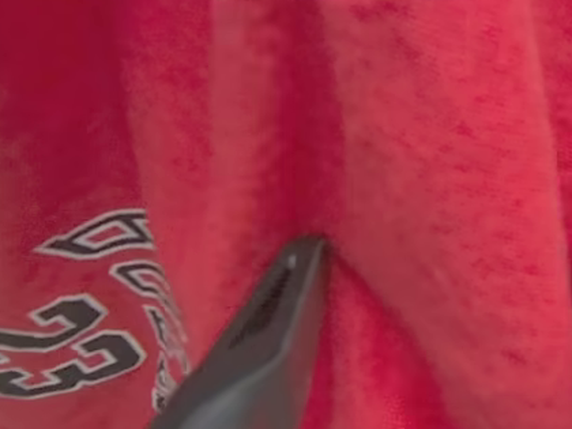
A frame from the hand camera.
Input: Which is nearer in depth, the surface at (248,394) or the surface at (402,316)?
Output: the surface at (248,394)
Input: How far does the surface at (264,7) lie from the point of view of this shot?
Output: 102 mm
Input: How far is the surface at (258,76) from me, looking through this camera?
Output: 104 mm
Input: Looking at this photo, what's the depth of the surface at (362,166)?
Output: 100 mm
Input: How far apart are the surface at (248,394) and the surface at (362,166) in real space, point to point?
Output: 37 mm
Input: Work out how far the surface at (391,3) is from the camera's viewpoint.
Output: 94 mm
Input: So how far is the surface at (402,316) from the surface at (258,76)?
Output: 43 mm
